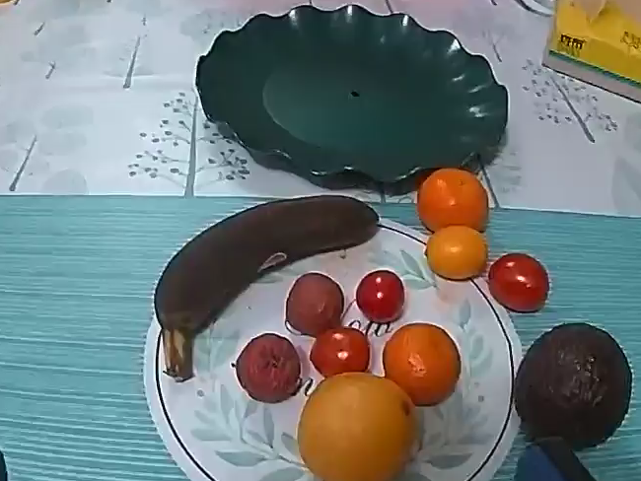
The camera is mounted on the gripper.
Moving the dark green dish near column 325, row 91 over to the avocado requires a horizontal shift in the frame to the right.
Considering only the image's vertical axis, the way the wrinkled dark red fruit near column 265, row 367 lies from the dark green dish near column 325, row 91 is down.
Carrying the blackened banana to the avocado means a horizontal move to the right in the frame.
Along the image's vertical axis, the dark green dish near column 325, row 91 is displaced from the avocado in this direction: up.
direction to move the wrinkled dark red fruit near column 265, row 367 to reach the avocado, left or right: right
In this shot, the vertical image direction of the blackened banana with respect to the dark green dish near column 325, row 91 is down.
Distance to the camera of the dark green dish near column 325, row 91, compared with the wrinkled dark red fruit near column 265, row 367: farther.
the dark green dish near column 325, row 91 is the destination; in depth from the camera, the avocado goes farther
